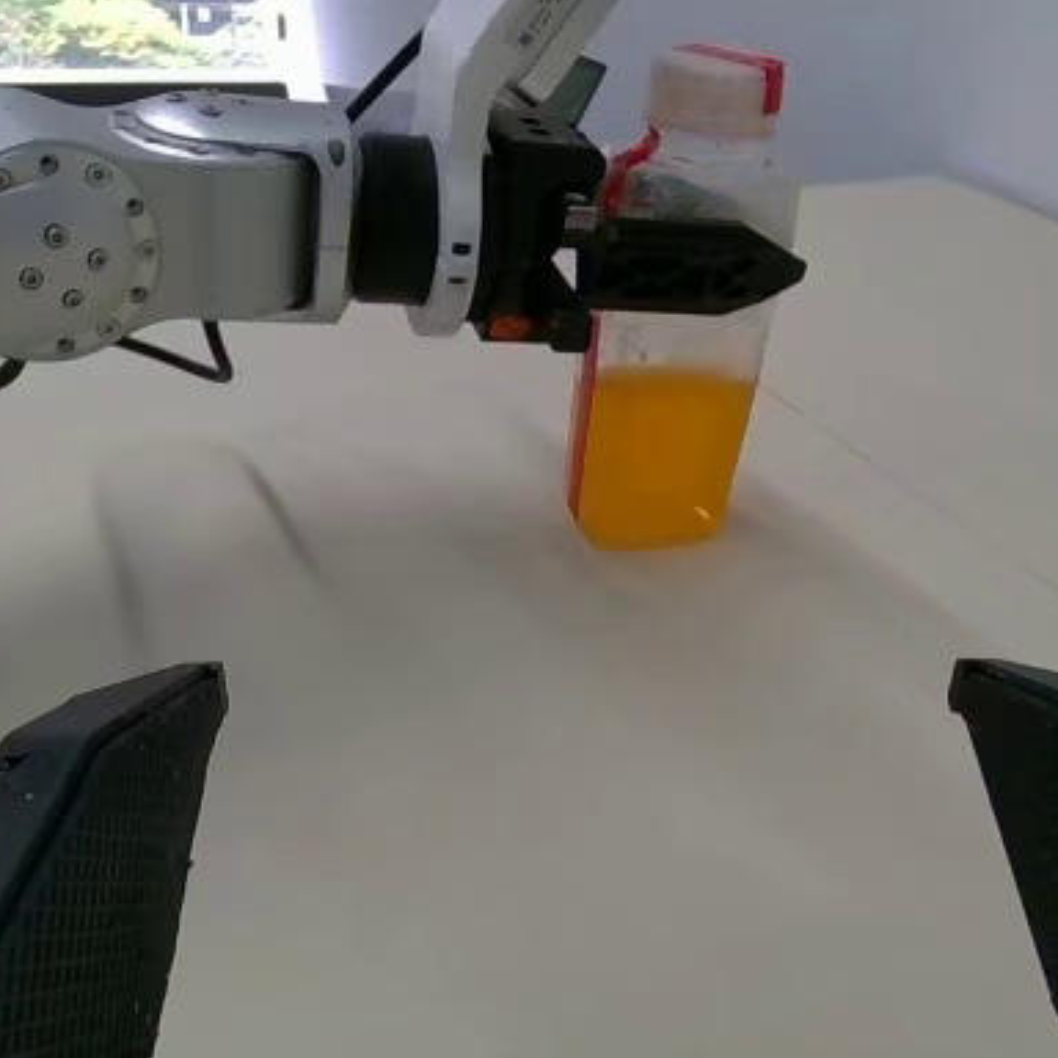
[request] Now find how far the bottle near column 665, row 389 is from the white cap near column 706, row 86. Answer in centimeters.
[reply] 9.4 centimeters
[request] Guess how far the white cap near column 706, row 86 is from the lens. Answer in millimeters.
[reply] 307 millimeters
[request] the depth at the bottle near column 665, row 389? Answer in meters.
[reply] 0.362 meters
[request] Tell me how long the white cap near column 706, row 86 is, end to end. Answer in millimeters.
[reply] 39 millimeters
